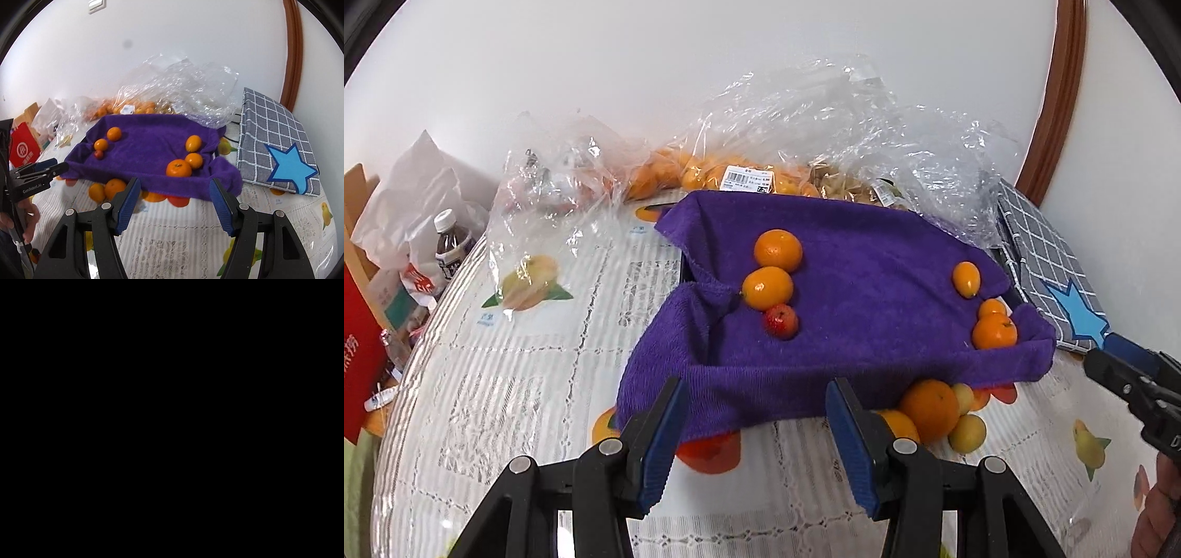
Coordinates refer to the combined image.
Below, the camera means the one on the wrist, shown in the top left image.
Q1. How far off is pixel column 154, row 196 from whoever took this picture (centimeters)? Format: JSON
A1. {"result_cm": 21}

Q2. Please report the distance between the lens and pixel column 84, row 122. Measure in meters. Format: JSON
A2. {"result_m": 0.38}

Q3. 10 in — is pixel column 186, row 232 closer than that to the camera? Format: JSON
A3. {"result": true}

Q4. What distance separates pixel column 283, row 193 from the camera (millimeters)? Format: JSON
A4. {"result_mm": 184}

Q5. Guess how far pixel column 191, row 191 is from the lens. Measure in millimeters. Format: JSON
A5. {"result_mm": 201}

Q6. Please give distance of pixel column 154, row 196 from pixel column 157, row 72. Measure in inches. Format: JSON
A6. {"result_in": 16}

